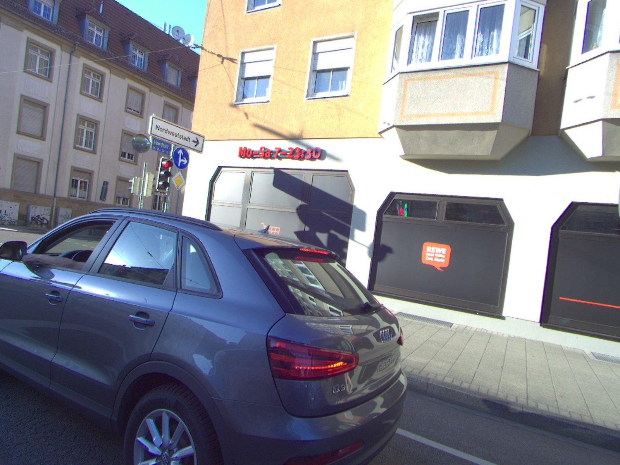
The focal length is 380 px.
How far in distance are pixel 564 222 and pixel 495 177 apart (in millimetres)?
1574

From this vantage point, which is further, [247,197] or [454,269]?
[247,197]

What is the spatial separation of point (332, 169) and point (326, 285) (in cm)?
779

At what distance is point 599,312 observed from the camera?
7.57m

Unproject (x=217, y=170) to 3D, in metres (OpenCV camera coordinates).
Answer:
(-2.95, -1.89, 12.11)

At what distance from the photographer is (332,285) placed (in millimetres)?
2649

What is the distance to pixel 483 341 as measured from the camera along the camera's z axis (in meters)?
7.20

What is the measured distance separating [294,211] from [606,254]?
22.7 ft

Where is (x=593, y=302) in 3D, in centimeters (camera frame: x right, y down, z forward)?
(547, 130, 762)

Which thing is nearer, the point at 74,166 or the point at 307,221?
the point at 307,221

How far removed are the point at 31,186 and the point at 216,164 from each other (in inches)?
713

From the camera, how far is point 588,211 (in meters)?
7.73

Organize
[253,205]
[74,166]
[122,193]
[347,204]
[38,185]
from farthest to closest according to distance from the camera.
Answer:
[122,193] → [74,166] → [38,185] → [253,205] → [347,204]

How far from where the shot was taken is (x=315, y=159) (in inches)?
412

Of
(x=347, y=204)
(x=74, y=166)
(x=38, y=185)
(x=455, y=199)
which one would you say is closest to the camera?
(x=455, y=199)

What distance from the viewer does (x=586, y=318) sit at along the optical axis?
764 centimetres

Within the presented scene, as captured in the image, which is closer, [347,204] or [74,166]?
[347,204]

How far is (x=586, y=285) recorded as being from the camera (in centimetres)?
769

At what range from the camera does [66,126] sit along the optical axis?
2437 cm

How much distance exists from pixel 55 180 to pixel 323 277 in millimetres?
27277

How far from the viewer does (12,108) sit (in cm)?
2171

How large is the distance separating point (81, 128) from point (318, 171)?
882 inches

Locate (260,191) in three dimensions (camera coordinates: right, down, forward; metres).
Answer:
(-1.49, -1.17, 11.32)
